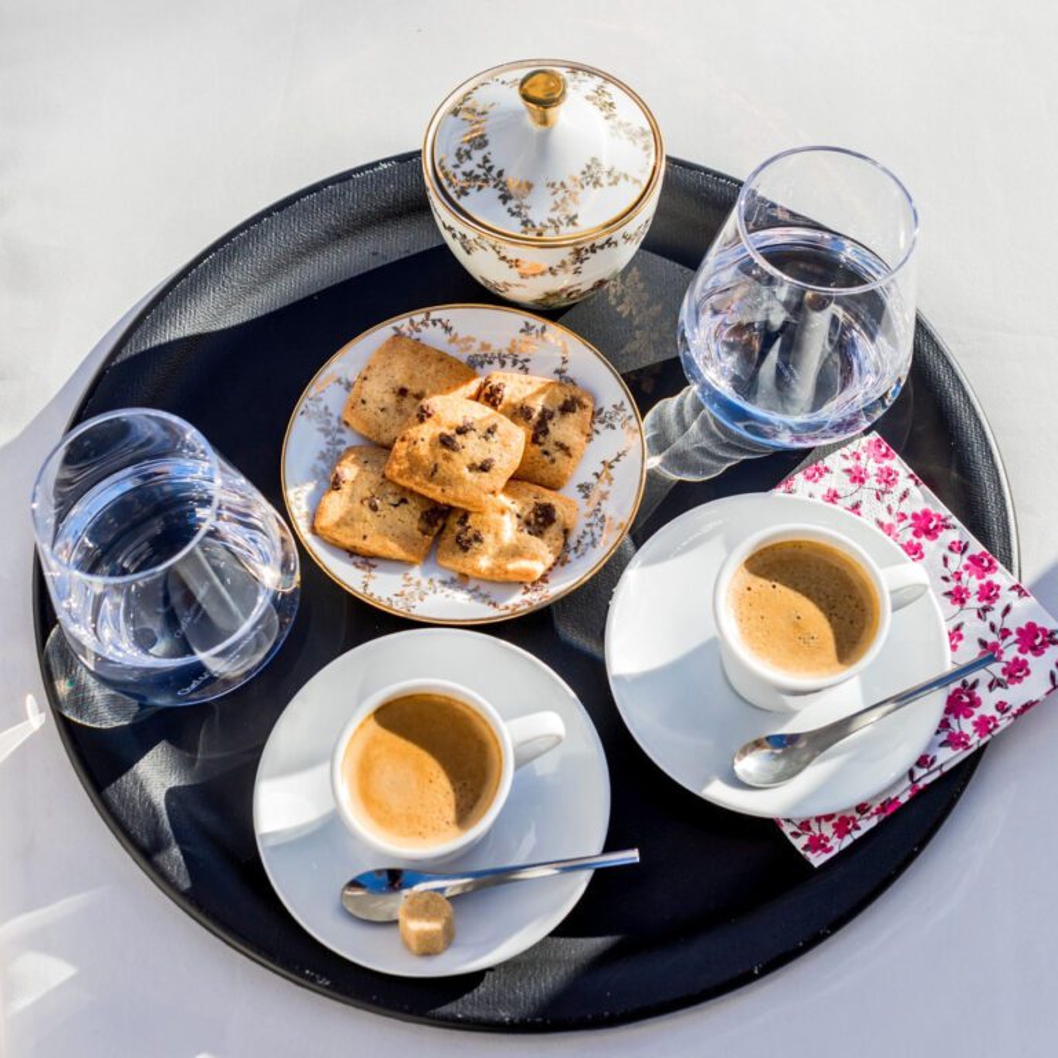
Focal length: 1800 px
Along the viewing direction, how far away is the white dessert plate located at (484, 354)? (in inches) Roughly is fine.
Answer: 27
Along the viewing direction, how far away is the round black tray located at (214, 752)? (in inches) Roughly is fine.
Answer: 26
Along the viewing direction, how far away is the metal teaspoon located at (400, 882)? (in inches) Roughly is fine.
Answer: 24
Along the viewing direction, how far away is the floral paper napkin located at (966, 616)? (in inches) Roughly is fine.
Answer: 26
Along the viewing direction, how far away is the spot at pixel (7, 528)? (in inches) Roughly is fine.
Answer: 28
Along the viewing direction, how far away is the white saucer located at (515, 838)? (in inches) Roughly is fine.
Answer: 24
